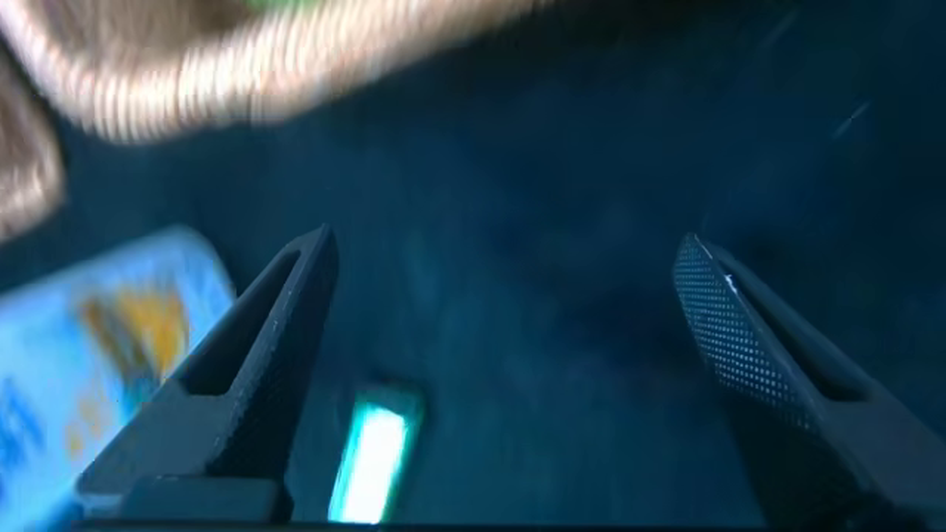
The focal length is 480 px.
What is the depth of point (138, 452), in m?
0.071
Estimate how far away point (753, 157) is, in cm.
16.5
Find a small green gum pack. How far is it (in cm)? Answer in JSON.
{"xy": [370, 461], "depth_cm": 22.2}
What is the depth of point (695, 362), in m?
0.201
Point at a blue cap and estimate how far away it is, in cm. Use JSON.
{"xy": [96, 355], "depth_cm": 15.2}
